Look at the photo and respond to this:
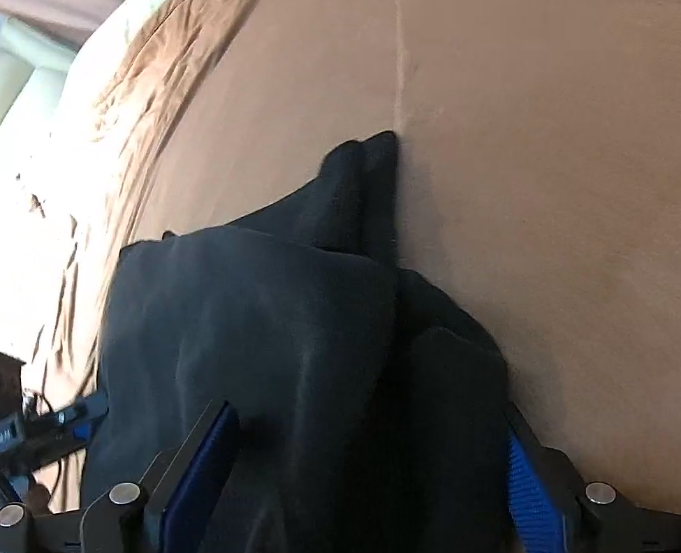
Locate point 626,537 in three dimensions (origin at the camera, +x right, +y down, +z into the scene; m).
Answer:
(0.051, 0.046, 0.055)

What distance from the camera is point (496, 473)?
9.6cm

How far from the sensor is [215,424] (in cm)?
10.7

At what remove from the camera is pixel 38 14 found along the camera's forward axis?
3.490 feet

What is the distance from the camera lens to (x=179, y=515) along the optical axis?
73 millimetres

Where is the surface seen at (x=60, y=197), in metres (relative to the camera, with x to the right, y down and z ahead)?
(-0.675, -0.198, 0.890)

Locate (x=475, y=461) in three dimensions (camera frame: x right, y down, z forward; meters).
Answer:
(0.033, 0.045, 0.098)

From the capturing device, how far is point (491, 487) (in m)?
0.095

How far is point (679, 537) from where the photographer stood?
54 millimetres

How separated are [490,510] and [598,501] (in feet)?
0.111

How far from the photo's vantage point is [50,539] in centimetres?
6.1

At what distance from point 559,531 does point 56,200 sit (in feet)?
3.679

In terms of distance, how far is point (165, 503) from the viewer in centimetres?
7.2

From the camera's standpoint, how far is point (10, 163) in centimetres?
109.9
